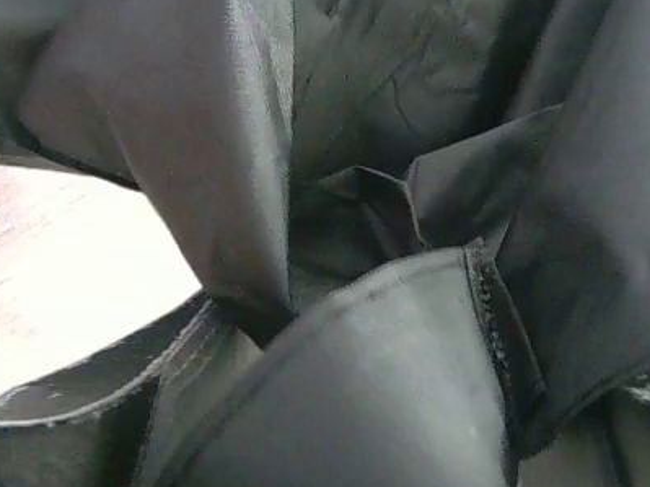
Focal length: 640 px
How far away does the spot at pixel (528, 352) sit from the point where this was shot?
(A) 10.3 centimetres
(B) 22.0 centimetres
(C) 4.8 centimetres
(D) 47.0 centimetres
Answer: A
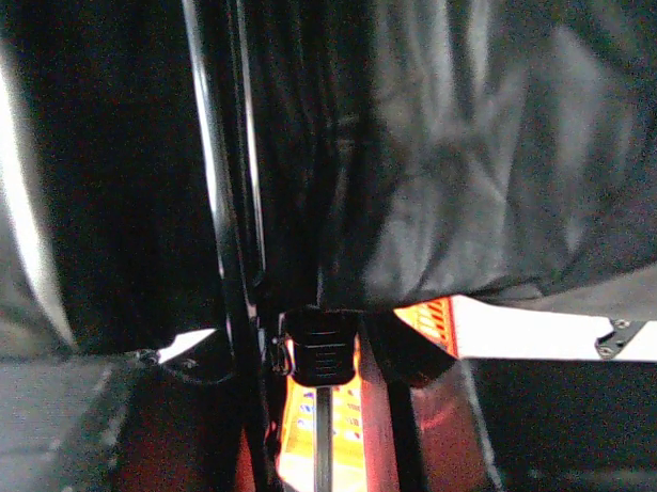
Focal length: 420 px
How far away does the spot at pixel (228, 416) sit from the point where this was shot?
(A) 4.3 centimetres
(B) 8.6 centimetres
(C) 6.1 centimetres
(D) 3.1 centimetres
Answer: C
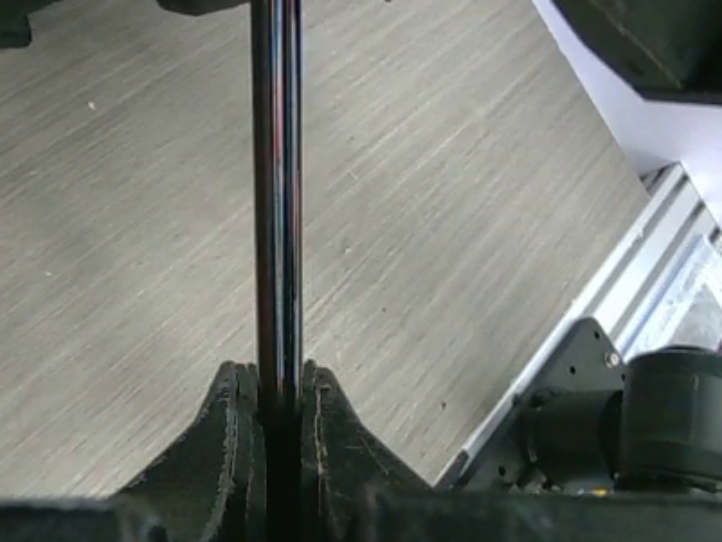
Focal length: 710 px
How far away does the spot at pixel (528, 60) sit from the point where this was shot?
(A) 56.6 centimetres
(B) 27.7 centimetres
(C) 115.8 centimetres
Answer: A
